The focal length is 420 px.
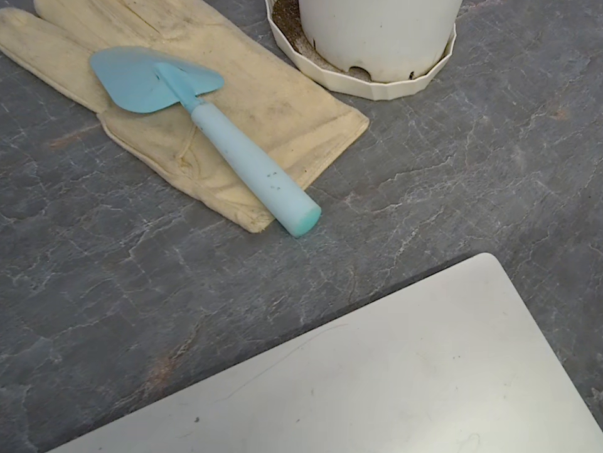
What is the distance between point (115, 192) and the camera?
12.47 inches

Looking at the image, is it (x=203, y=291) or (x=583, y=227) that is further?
(x=583, y=227)

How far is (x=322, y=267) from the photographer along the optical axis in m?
0.288

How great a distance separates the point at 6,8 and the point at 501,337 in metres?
0.406

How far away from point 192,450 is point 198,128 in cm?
20.1

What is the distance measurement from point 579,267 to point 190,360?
0.277 meters

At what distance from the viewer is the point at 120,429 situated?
0.233m

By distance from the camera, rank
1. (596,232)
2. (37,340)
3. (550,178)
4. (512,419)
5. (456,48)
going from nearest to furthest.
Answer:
(512,419)
(37,340)
(596,232)
(550,178)
(456,48)

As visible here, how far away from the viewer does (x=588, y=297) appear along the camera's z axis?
27.3cm

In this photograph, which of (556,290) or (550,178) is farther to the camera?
(550,178)

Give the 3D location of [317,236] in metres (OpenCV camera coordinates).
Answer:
(0.013, 0.007, 0.300)

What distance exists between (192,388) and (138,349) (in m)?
0.042

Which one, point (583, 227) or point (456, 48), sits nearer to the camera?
point (583, 227)

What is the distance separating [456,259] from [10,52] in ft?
1.099

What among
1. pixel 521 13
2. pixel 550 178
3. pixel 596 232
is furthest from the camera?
pixel 521 13

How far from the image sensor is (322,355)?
24.6cm

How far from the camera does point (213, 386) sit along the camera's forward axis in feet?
0.789

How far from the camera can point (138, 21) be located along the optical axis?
383mm

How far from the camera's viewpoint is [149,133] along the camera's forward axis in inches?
12.84

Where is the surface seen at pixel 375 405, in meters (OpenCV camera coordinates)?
(0.042, 0.095, 0.231)

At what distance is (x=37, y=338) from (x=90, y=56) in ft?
0.625

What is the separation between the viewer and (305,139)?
332 mm

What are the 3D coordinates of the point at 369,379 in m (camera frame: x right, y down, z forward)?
(0.039, 0.084, 0.238)
